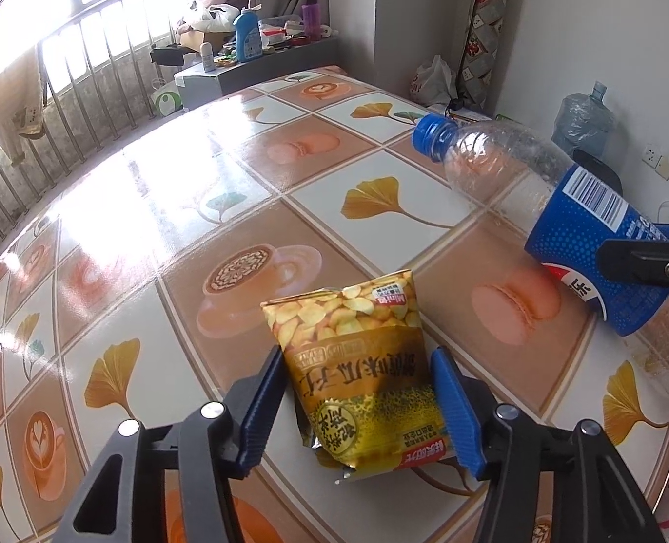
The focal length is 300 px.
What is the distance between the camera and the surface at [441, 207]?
The camera is separated from the surface at [441, 207] by 18.6 centimetres.
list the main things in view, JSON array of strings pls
["yellow snack packet", "plastic bottle with blue label", "gripper jaws", "tile-patterned table", "metal railing", "grey cabinet", "large clear water jug"]
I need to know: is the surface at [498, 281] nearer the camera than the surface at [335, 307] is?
No
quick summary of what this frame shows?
A gripper's jaws are around a yellow snack packet on a tile-patterned table, with a blue-labelled plastic bottle lying to the right and a railing in the background.
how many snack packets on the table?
just one
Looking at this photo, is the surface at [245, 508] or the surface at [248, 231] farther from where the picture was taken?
When the surface at [245, 508] and the surface at [248, 231] are compared by camera distance, the farther is the surface at [248, 231].
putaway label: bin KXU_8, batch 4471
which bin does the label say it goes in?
KXU_8
